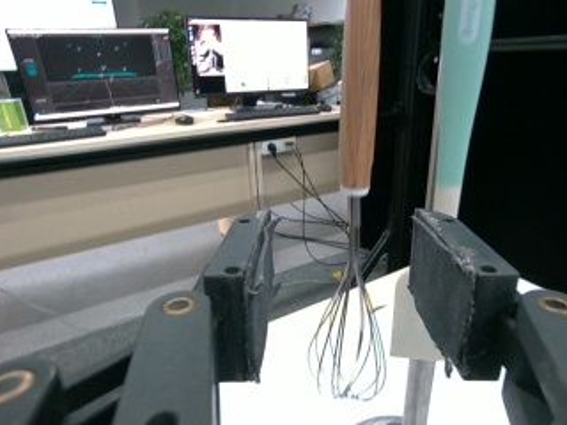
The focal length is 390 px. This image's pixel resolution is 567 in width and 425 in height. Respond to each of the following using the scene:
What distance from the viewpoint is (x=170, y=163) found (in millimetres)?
1632

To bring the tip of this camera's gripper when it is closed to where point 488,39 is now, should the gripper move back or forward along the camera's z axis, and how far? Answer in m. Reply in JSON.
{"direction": "forward", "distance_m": 0.028}

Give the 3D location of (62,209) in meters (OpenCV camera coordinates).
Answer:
(-0.822, -0.010, 1.496)

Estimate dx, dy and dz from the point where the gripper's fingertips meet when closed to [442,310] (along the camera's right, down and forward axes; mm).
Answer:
(18, 15, -27)

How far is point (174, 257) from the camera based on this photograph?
2.220 m

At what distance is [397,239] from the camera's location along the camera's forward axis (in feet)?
5.415

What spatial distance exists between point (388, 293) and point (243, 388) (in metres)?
0.301

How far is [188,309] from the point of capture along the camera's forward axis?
0.223 ft

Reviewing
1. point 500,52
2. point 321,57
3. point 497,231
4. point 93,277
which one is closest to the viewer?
point 500,52

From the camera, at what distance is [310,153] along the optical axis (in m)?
1.889

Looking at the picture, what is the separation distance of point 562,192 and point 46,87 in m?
1.984

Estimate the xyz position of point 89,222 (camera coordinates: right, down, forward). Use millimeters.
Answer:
(-755, 38, 1557)

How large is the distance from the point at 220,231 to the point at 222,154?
875mm

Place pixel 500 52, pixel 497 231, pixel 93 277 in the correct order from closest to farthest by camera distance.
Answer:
pixel 500 52 → pixel 497 231 → pixel 93 277

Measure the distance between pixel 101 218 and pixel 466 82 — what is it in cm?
163.2

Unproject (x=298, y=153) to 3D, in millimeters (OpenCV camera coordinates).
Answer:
(75, -283, 1838)

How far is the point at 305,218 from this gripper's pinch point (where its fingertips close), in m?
2.331

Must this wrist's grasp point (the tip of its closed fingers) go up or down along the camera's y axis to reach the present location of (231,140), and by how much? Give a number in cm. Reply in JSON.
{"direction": "up", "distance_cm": 22.4}

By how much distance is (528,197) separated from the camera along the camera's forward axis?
1.196 metres

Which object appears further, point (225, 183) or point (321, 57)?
point (321, 57)

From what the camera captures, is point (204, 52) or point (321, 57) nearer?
point (204, 52)

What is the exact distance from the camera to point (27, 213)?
144.5cm

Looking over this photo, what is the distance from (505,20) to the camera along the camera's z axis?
1148 millimetres

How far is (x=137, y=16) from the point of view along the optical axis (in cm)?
502.7

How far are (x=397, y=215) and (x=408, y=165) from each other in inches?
8.93

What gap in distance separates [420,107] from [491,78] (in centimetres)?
26.0

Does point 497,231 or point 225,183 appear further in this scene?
point 225,183
